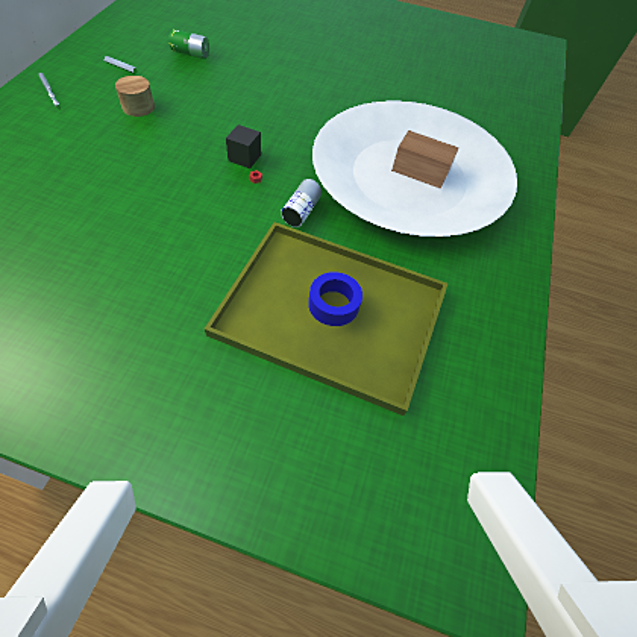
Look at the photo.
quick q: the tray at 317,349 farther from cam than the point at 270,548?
Yep
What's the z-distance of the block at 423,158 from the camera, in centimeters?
Approx. 49.6 centimeters
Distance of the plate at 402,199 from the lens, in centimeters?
Approx. 49.9 centimeters
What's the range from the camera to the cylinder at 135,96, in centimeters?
Approx. 53.1 centimeters
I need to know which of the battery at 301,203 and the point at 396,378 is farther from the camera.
The battery at 301,203
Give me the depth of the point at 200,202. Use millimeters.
Approx. 474 millimeters
